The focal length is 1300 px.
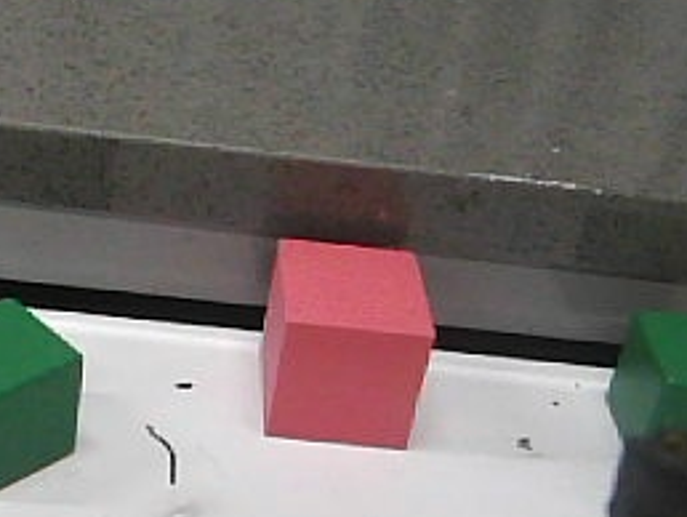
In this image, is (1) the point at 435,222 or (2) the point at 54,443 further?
(1) the point at 435,222

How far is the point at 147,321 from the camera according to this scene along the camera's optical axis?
1.941 ft

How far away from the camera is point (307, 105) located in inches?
23.29

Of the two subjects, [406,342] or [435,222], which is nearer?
[406,342]

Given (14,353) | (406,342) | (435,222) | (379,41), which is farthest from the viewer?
(379,41)

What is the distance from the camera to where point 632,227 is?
0.58m

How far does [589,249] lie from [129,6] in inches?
9.95

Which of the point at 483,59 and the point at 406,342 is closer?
the point at 406,342

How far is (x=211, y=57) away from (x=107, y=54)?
0.164ft

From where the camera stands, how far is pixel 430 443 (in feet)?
1.84

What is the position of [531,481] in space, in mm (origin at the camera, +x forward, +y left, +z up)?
(554, -75, -90)

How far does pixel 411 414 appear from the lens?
0.54 meters

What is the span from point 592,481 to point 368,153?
162 millimetres

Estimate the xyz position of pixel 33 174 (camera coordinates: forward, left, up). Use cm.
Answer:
(54.8, 13.3, 3.6)

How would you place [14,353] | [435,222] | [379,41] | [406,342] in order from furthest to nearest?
[379,41] > [435,222] > [406,342] > [14,353]

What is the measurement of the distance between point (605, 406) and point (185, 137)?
220mm

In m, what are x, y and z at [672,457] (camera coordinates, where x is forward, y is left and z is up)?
(0.095, -0.022, -0.014)

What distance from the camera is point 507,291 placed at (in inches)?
23.72

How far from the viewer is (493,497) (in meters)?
0.54

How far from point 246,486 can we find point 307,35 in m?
0.24

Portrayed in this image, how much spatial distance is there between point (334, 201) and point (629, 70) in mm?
199

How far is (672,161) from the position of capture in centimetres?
60.3

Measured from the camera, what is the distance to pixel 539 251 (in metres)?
0.59
